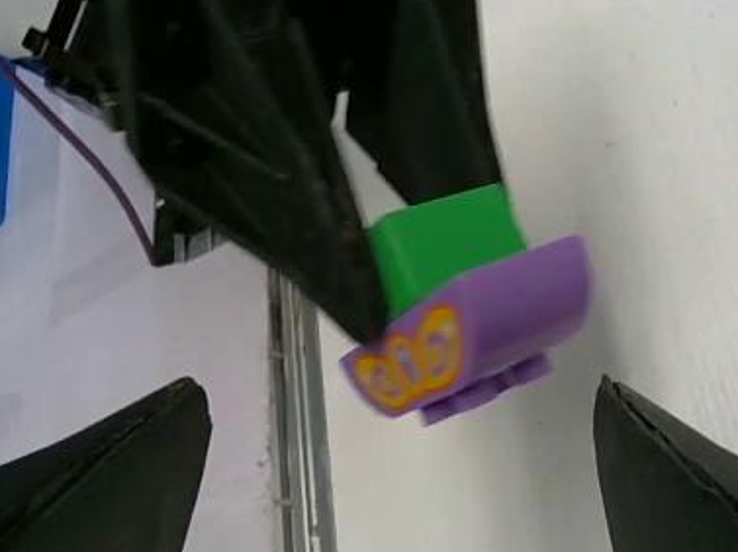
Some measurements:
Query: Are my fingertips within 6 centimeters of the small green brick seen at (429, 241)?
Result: yes
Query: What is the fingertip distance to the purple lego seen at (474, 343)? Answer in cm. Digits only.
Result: 1.9
